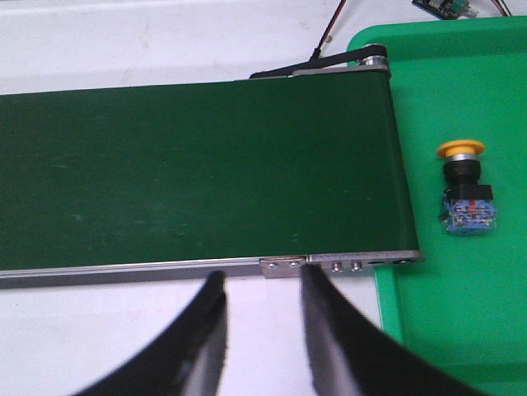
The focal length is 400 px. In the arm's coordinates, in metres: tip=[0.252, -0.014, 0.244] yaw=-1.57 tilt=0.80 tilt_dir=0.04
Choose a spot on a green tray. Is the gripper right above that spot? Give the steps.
Green tray: at (478, 322)
Where the gripper would land: (283, 350)
Gap right in the picture ≈ 0.151 m
Gap up in the picture ≈ 0.017 m
Picture right, in the arm's axes = (cos(yaw), sin(yaw)) = (cos(-1.57), sin(-1.57)) = (0.001, -1.000)
Picture up, in the arm's axes = (-sin(yaw), cos(yaw)) = (1.000, 0.001)
Move = gap right × picture right + gap up × picture up = 0.151 × (0.001, -1.000) + 0.017 × (1.000, 0.001) = (0.017, -0.151) m
Target = tip + move = (0.252, -0.014) + (0.017, -0.151) = (0.269, -0.165) m
Distance to move = √(0.017² + (-0.151)²) = 0.152 m
Lined up (within 0.02 m)? 0.152 ≥ 0.02, so no
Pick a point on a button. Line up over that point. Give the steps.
Button: at (463, 188)
Where the gripper would land: (283, 350)
Gap right in the picture ≈ 0.149 m
Gap up in the picture ≈ 0.116 m
Picture right, in the arm's axes = (cos(yaw), sin(yaw)) = (cos(-1.57), sin(-1.57)) = (0.001, -1.000)
Picture up, in the arm's axes = (-sin(yaw), cos(yaw)) = (1.000, 0.001)
Move = gap right × picture right + gap up × picture up = 0.149 × (0.001, -1.000) + 0.116 × (1.000, 0.001) = (0.116, -0.149) m
Target = tip + move = (0.252, -0.014) + (0.116, -0.149) = (0.368, -0.163) m
Distance to move = √(0.116² + (-0.149)²) = 0.189 m
Lined up already (within 0.02 m)? 0.189 ≥ 0.02, so no
